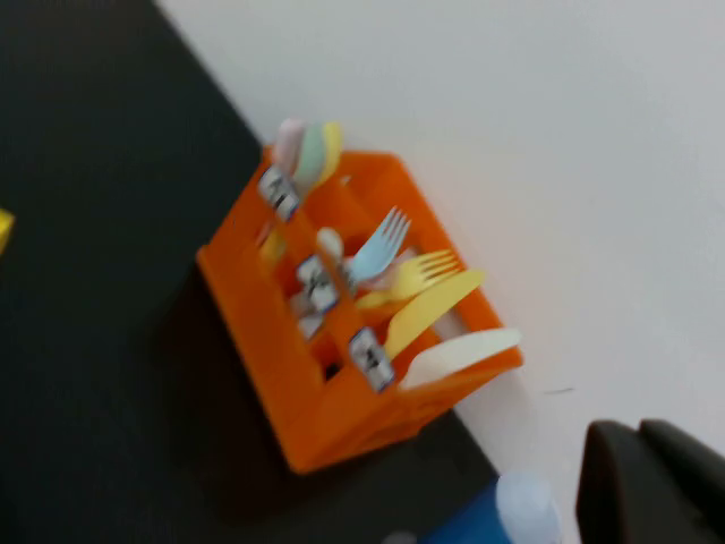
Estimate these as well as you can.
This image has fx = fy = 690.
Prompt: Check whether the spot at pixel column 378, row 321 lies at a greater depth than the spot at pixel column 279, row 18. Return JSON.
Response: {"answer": false}

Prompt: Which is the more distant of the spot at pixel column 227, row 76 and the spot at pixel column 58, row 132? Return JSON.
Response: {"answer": "spot at pixel column 227, row 76"}

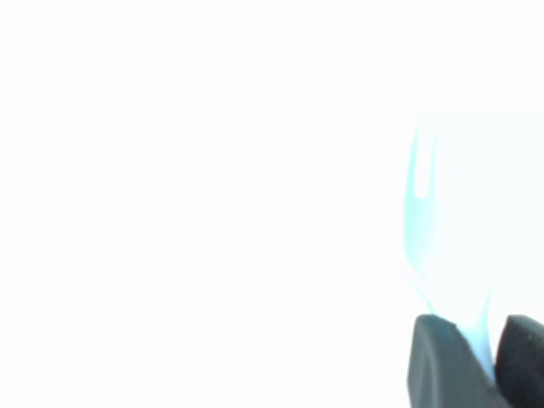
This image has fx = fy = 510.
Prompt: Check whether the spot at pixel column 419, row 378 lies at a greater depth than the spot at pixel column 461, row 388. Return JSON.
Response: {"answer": true}

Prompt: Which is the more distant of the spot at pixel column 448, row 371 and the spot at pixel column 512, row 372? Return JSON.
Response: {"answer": "spot at pixel column 512, row 372"}

